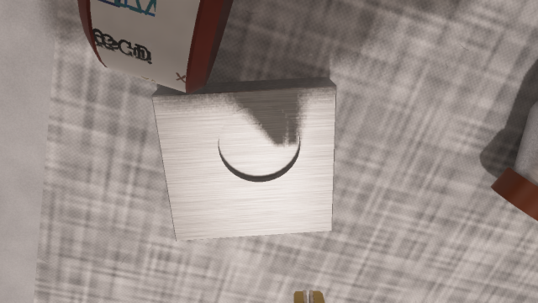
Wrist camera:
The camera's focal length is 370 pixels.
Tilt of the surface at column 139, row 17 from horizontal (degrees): 24 degrees
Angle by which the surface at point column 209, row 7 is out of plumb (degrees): 43 degrees
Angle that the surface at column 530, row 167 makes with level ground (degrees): 77 degrees
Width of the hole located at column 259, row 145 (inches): 1.5 inches
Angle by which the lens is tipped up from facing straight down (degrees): 23 degrees
